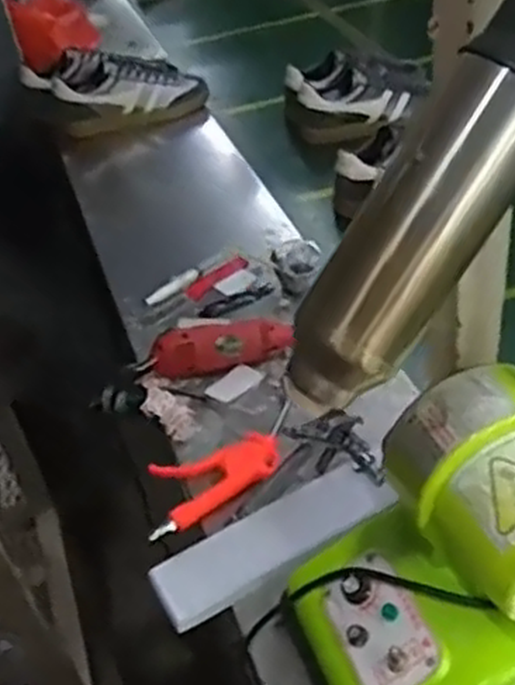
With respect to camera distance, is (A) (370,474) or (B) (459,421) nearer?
(B) (459,421)

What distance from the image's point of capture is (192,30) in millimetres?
2106

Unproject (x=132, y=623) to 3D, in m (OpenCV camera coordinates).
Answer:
(-0.234, 0.532, 1.585)

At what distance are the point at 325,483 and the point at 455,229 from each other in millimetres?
419

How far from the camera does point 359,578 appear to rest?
2.047ft

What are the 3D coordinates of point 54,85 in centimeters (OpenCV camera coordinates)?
(-32.7, -41.5, 138.7)

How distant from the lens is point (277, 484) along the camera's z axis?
773 millimetres

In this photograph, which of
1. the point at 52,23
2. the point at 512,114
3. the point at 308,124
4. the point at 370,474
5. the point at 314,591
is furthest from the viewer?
the point at 52,23

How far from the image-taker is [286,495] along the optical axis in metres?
0.78

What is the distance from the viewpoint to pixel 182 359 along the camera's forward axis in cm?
92.5

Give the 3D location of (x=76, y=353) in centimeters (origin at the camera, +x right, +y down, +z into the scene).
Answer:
(-35.6, 2.3, 167.7)

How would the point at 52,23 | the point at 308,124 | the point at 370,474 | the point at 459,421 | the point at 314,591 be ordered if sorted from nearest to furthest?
the point at 459,421
the point at 314,591
the point at 370,474
the point at 308,124
the point at 52,23

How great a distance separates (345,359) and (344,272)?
45mm

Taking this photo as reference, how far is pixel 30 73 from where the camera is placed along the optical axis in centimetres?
141.0

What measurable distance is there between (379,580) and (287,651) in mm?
114

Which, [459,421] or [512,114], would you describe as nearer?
[512,114]

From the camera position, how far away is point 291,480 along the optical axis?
780mm

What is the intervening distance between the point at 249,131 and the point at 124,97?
0.743 ft

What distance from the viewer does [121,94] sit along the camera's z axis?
1.39m

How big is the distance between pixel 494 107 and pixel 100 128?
1069mm

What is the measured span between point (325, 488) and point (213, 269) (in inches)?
16.33

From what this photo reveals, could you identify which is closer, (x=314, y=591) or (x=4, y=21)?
(x=314, y=591)

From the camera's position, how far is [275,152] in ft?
4.80
